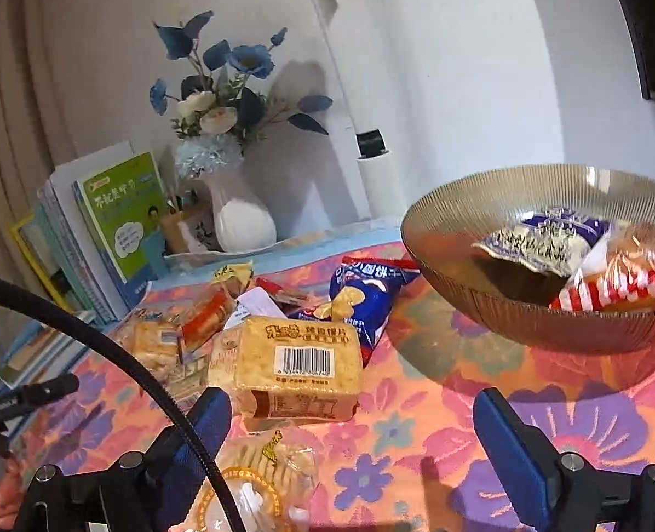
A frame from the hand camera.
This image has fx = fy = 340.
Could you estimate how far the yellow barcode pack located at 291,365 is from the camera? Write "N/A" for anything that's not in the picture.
19.1 centimetres.
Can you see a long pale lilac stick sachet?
Nope.
